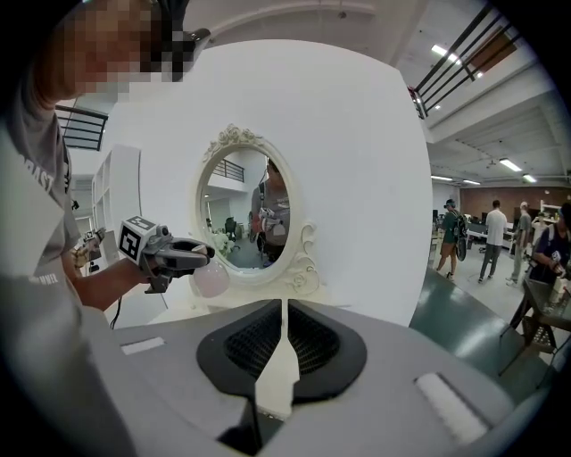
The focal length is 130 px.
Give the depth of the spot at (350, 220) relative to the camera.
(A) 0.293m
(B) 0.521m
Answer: B
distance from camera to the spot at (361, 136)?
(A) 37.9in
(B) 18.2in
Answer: B
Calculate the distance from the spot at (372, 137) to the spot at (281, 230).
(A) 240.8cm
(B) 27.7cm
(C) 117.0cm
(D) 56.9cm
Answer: D
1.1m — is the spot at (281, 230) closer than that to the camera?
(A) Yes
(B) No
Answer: A
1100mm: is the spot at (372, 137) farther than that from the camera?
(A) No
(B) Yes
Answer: A
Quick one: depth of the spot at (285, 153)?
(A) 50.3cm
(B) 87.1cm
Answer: A
